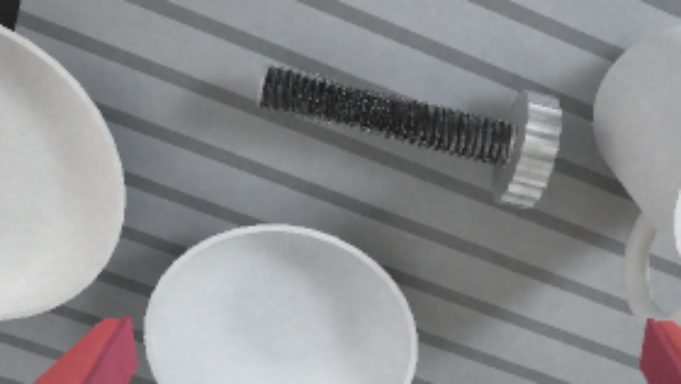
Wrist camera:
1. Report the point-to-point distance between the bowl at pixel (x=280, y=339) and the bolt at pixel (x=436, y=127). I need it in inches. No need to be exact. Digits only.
6
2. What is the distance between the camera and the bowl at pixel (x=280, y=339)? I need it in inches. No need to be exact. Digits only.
14
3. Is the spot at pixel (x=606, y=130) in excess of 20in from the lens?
No.
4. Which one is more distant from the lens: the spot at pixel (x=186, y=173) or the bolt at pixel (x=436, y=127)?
spot at pixel (x=186, y=173)
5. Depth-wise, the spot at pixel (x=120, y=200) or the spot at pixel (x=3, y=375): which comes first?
spot at pixel (x=120, y=200)
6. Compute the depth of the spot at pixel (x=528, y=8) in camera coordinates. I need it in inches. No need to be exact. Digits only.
12
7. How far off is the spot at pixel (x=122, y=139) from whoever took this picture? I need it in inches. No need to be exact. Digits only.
13
